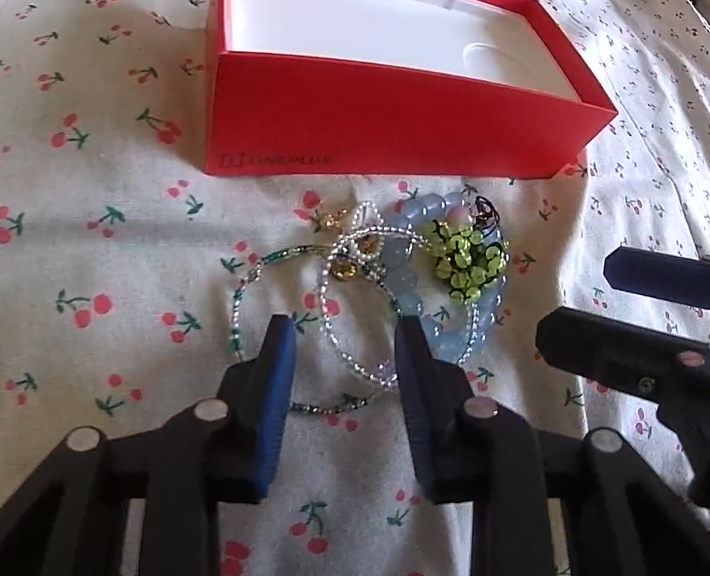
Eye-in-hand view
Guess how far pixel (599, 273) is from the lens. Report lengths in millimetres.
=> Roughly 205 mm.
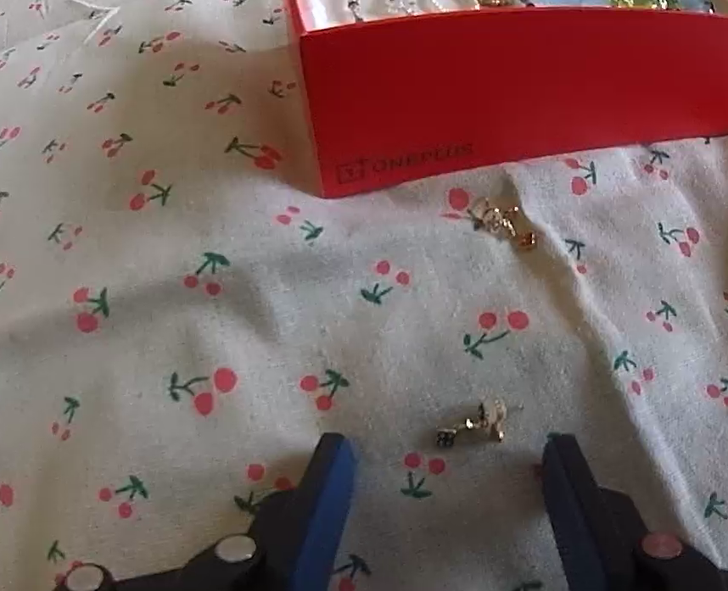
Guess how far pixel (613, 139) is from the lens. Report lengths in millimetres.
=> Roughly 160 mm.
